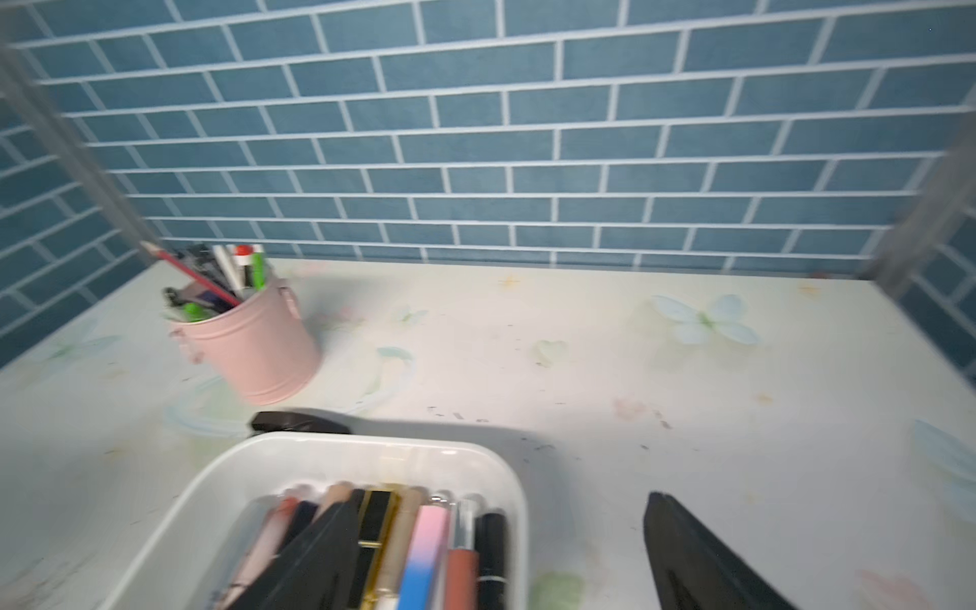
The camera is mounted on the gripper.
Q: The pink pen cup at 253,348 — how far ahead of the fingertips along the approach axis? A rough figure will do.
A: 23 centimeters
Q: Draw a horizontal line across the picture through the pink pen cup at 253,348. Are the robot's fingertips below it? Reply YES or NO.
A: YES
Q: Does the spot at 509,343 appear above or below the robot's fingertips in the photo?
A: above
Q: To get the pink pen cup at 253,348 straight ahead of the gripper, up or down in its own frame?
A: down
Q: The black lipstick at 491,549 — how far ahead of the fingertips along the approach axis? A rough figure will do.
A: 8 centimeters
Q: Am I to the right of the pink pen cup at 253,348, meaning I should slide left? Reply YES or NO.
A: YES
